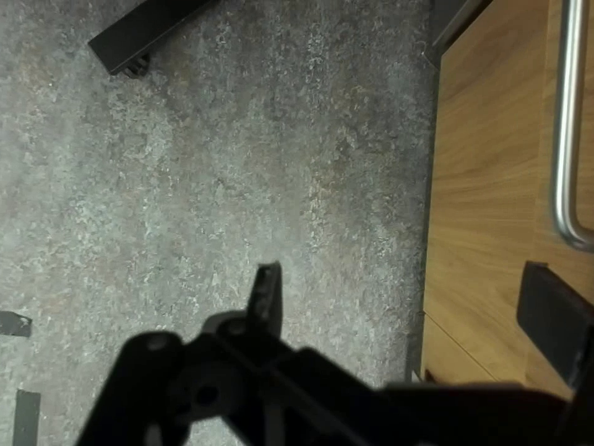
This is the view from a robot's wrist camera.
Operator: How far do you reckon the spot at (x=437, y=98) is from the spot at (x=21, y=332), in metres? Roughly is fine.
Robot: about 0.95 metres
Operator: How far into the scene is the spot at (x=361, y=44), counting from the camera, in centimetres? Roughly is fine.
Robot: about 89 centimetres
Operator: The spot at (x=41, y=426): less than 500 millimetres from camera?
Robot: no
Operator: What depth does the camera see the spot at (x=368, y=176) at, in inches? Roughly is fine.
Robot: about 35 inches
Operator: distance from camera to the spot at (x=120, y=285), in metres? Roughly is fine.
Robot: about 0.92 metres
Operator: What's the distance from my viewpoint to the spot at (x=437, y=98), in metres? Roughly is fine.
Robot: about 0.89 metres
